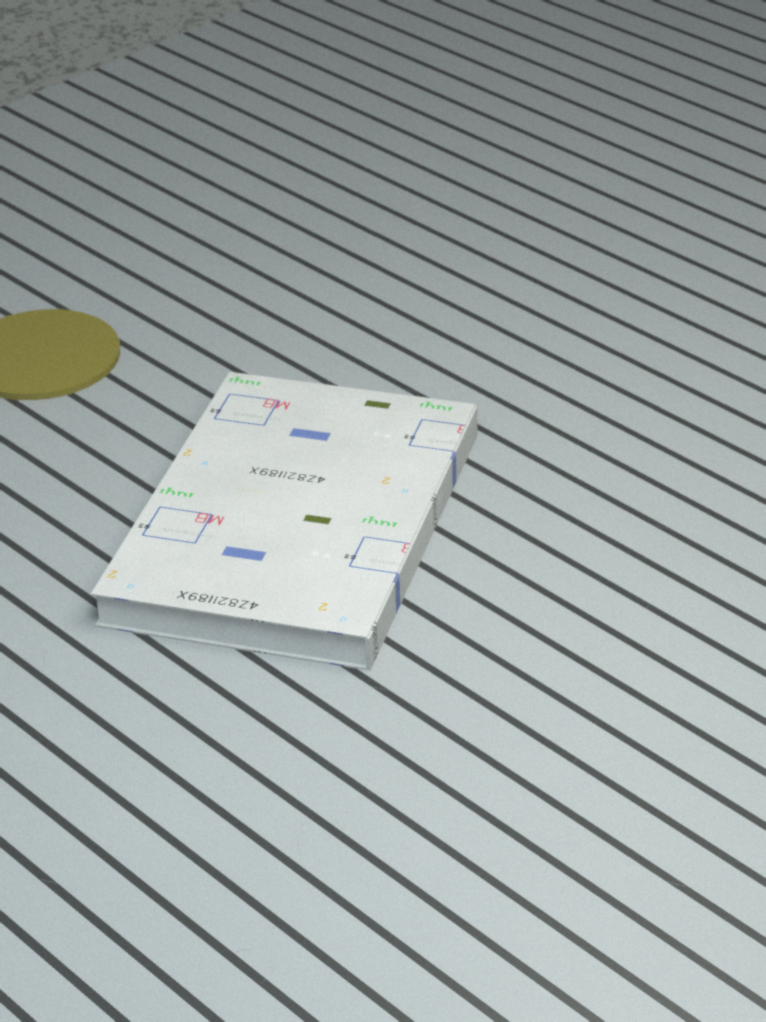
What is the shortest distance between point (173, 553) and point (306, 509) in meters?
0.069

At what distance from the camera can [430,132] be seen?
1.497 meters

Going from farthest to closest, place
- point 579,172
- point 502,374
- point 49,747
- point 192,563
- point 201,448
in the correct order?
1. point 579,172
2. point 502,374
3. point 201,448
4. point 192,563
5. point 49,747

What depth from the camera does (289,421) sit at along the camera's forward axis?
1204mm

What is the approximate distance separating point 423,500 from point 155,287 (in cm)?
28.1

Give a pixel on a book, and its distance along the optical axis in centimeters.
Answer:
[290,520], 113.6 centimeters

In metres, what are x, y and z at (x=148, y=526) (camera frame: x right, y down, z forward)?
(-0.110, 0.007, 1.136)

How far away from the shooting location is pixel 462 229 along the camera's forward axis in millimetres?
1396

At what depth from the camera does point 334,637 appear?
42.18 inches

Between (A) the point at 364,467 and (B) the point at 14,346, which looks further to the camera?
(B) the point at 14,346

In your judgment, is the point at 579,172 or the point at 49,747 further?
the point at 579,172

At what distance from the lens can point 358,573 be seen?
43.34 inches

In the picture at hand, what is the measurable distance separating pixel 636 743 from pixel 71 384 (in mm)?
396

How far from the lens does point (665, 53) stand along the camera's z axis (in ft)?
5.176

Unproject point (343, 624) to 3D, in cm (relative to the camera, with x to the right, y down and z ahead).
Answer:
(-1.7, 5.0, 107.1)

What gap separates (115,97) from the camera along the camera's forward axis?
5.088ft

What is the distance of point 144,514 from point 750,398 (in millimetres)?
323

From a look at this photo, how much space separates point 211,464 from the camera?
117.6 centimetres
